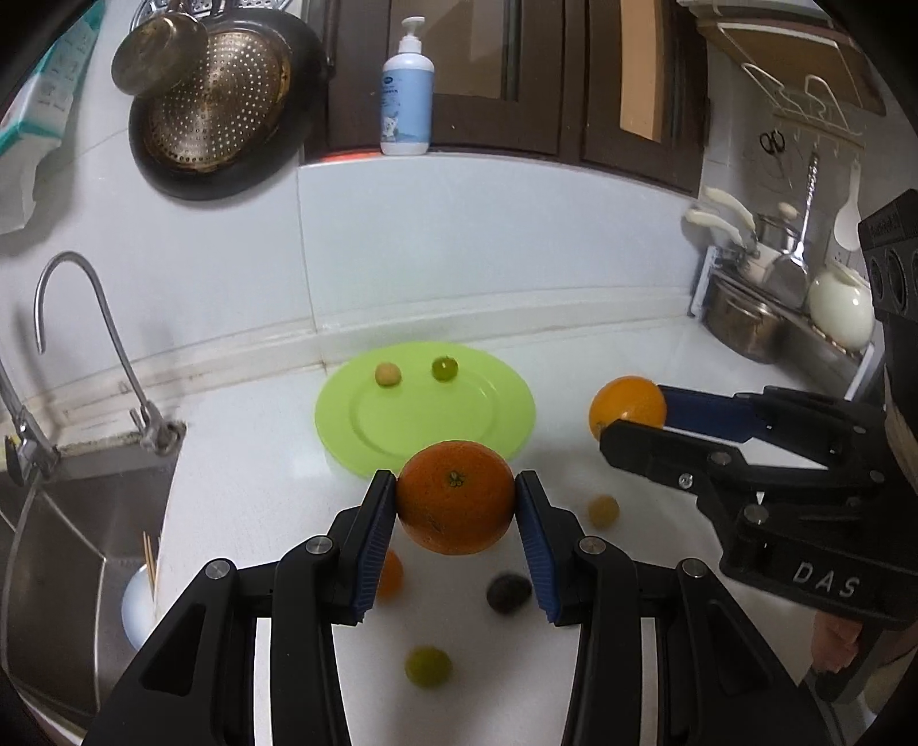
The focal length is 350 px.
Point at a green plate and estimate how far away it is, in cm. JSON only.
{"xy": [488, 425], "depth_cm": 33.8}
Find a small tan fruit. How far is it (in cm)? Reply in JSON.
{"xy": [388, 375], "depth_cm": 37.8}
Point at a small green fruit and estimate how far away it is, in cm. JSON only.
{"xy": [445, 368], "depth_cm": 38.8}
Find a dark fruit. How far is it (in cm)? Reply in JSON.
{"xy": [509, 593], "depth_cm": 19.2}
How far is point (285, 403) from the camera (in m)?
0.37
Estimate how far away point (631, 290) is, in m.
0.55
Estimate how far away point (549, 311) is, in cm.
50.3
